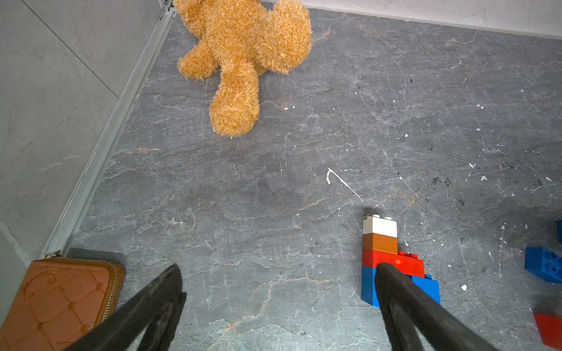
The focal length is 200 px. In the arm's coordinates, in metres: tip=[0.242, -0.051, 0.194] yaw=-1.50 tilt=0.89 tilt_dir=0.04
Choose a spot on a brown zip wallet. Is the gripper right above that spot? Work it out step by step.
Brown zip wallet: pixel (58, 300)
Spot straight below the gripper: (275, 268)
Error right in the image ≈ -0.240 m
Error up in the image ≈ -0.029 m
Image right, in the arm's axes = (cos(yaw), sin(yaw)) = (cos(-1.50), sin(-1.50)) = (0.071, -0.997)
Image up, in the arm's axes = (-sin(yaw), cos(yaw)) = (0.997, 0.071)
Move = error right · image right + error up · image up = -0.240 · (0.071, -0.997) + (-0.029) · (0.997, 0.071) = (-0.046, 0.237) m
Target = tip + move = (0.242, -0.051) + (-0.046, 0.237) = (0.196, 0.186) m
Distance to move = √((-0.046)² + 0.237²) = 0.241 m
Lined up (within 0.02 m)? 0.241 ≥ 0.02, so no
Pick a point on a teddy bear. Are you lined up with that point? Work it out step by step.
Teddy bear: pixel (243, 46)
Spot straight below the gripper: (275, 268)
Error right in the image ≈ -0.054 m
Error up in the image ≈ 0.296 m
Image right, in the arm's axes = (cos(yaw), sin(yaw)) = (cos(-1.50), sin(-1.50)) = (0.071, -0.997)
Image up, in the arm's axes = (-sin(yaw), cos(yaw)) = (0.997, 0.071)
Move = error right · image right + error up · image up = -0.054 · (0.071, -0.997) + 0.296 · (0.997, 0.071) = (0.291, 0.075) m
Target = tip + move = (0.242, -0.051) + (0.291, 0.075) = (0.533, 0.024) m
Distance to move = √(0.291² + 0.075²) = 0.301 m
Lined up (within 0.02 m)? 0.301 ≥ 0.02, so no
